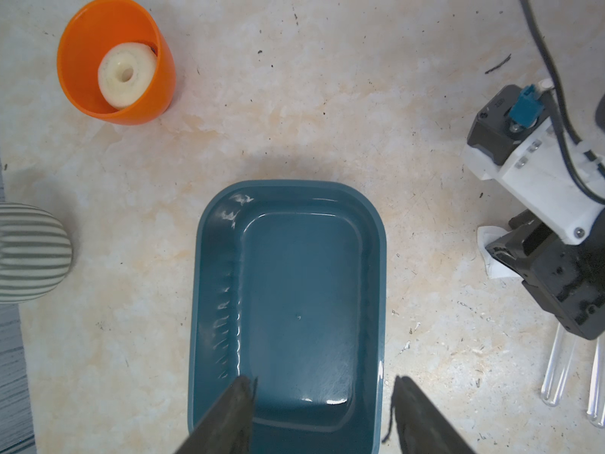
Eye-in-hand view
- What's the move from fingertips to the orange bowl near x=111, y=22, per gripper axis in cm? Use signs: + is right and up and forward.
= -20.6, 15.6, 25.9
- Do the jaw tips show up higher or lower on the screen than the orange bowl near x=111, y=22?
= lower
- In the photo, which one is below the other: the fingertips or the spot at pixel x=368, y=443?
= the spot at pixel x=368, y=443
